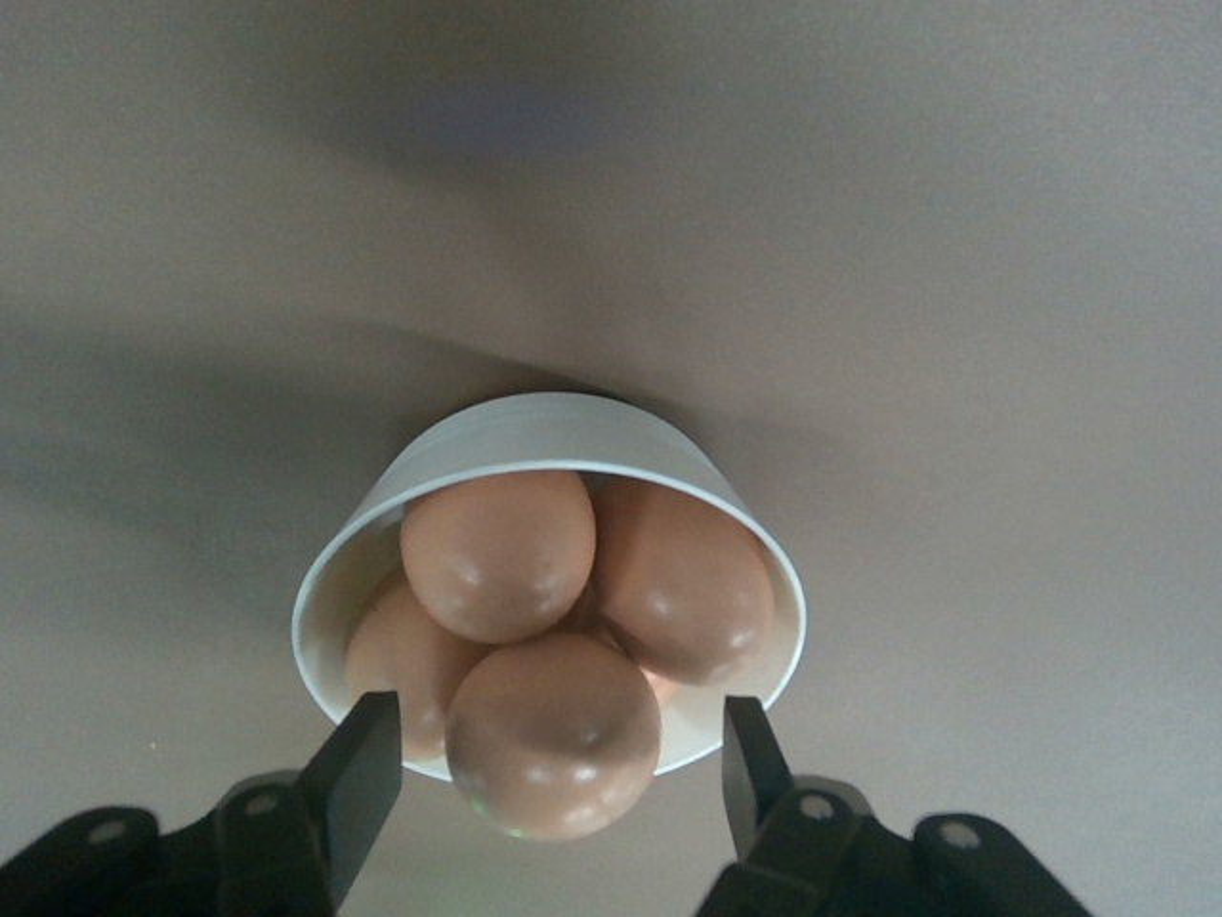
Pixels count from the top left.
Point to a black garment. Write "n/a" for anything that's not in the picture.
n/a
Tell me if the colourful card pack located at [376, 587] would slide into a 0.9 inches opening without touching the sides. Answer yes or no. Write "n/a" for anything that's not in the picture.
n/a
